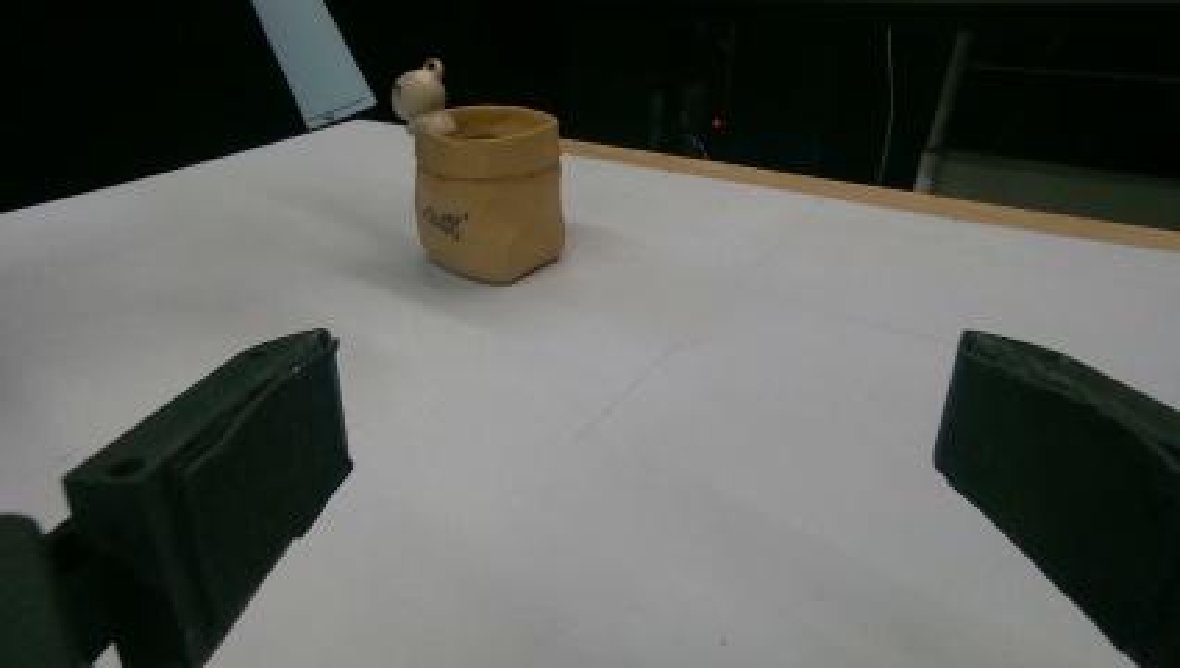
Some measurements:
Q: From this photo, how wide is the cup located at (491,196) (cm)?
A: 7.6 cm
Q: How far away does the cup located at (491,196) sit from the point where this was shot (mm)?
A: 295 mm
